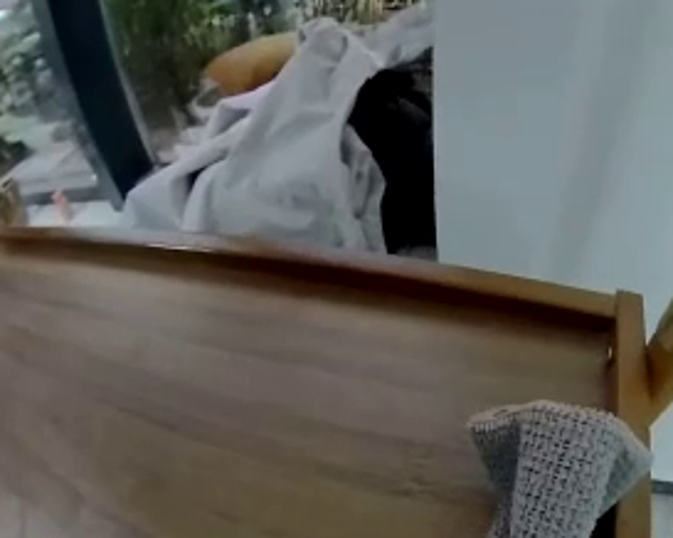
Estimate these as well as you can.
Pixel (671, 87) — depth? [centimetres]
17.4 cm from the camera.
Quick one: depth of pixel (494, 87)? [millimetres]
Roughly 243 mm.
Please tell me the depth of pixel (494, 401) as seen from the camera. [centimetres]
It's about 11.7 cm away.
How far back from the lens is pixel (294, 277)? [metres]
Pixel (294, 277) sits about 0.195 m away.
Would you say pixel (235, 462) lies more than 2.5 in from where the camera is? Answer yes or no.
yes
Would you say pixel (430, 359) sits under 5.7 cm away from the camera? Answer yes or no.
no
